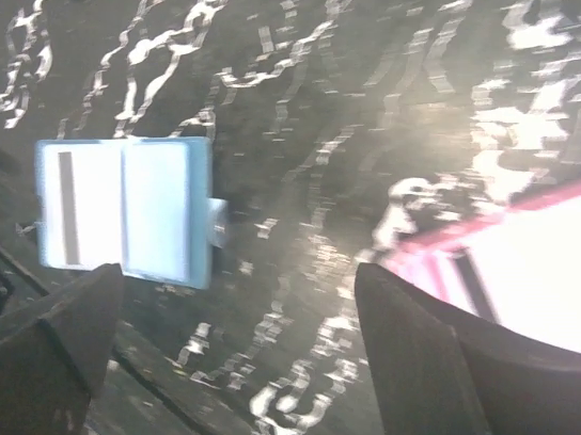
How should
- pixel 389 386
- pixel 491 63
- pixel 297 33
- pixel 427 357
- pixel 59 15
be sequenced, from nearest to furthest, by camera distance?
pixel 427 357 → pixel 389 386 → pixel 491 63 → pixel 297 33 → pixel 59 15

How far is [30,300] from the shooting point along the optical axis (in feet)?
1.26

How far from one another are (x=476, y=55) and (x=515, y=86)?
0.03 m

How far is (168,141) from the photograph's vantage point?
12.26 inches

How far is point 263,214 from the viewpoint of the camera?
1.062ft

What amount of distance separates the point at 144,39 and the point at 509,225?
27.7 centimetres

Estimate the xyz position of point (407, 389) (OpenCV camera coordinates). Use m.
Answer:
(0.025, 0.038, 0.104)

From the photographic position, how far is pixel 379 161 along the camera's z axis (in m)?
0.30

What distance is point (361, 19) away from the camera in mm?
297

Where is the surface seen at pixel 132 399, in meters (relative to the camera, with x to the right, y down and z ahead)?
(-0.129, 0.149, 0.368)

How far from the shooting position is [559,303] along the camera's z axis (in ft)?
0.93

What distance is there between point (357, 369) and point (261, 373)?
0.226 ft

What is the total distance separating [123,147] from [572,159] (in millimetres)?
288

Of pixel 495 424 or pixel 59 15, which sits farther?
pixel 59 15

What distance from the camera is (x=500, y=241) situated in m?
0.29

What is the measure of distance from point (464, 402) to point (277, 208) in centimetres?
24.8

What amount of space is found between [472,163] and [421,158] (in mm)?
30

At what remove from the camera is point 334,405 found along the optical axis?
1.067 ft

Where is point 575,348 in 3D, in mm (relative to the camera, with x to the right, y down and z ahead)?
(164, 76, 285)

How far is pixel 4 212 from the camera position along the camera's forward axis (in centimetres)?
20.6

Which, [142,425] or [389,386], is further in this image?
[142,425]

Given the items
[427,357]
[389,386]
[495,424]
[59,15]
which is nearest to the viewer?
[495,424]

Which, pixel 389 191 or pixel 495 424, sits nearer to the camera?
pixel 495 424
